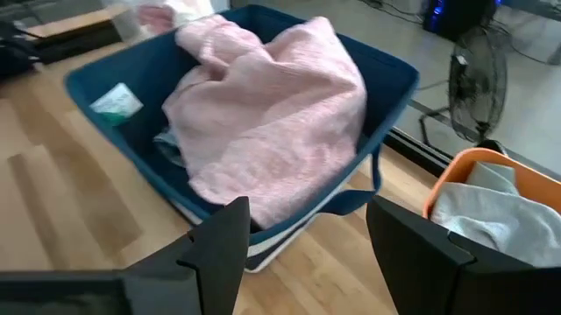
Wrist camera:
As a diptych made by cutting this image in two, which panel shows the part of the light grey cloth at x=482, y=210, right or left?
Answer: right
Tapping the orange bin at x=538, y=187 on its right edge sends it which way, away from the centre or toward the centre of the image?
Answer: toward the centre
To drop the orange bin at x=538, y=187 out of the shot soonest, which way should the camera pan, right or left?
Answer: left
